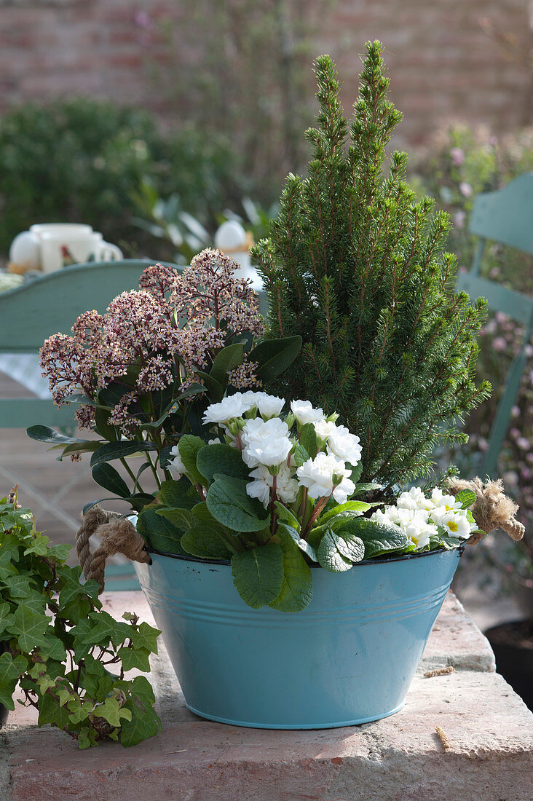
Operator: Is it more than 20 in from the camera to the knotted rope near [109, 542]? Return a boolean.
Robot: True
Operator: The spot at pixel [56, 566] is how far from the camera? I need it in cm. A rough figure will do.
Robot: About 120 cm.
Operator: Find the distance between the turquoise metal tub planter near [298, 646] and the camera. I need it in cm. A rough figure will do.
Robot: About 116 cm.
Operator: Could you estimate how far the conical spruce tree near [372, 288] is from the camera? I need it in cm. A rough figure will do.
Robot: About 122 cm.
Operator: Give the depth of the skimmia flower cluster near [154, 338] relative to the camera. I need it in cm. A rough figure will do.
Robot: About 118 cm.
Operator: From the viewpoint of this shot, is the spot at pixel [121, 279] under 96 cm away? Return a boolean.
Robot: False
